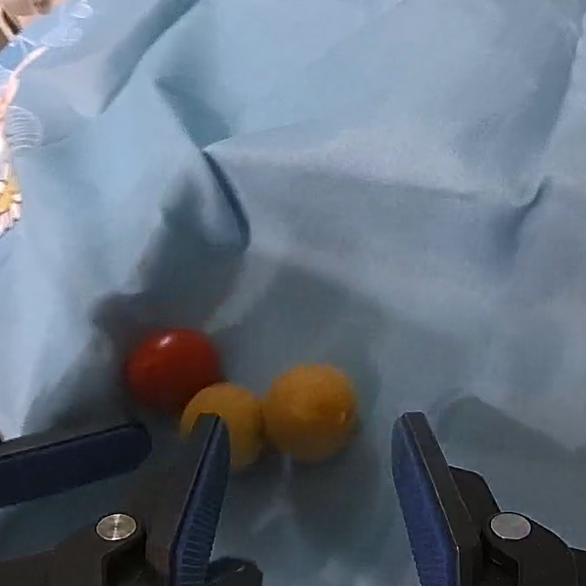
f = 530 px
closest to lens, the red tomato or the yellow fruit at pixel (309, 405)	The yellow fruit
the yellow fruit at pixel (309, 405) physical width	2.5 cm
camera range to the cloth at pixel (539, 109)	14.6 cm
